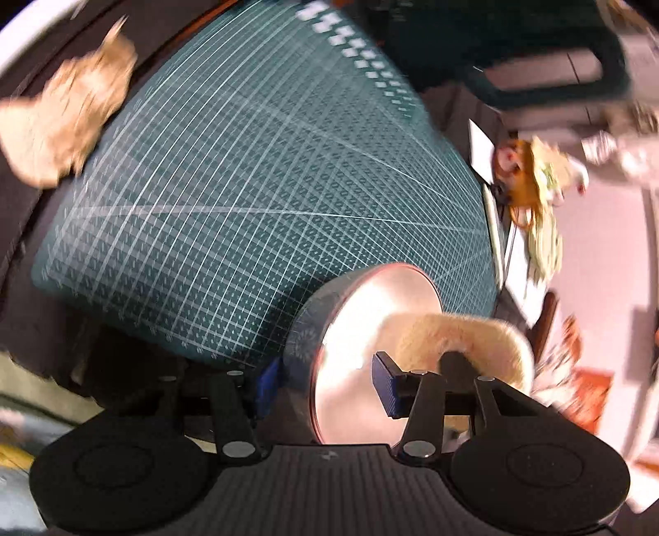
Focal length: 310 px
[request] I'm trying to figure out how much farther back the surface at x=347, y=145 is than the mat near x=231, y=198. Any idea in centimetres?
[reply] About 5.1 cm.
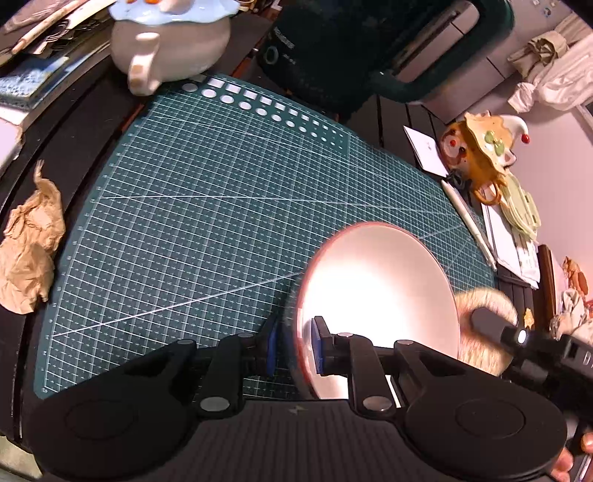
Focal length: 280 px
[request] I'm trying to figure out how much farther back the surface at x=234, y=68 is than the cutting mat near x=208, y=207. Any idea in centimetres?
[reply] About 5.8 cm.
